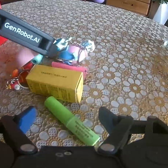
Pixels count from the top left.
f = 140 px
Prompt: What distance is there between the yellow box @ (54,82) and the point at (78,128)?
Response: 2.4 in

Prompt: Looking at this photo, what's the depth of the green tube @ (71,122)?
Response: 5.7 in

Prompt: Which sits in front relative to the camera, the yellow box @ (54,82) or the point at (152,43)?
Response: the yellow box @ (54,82)

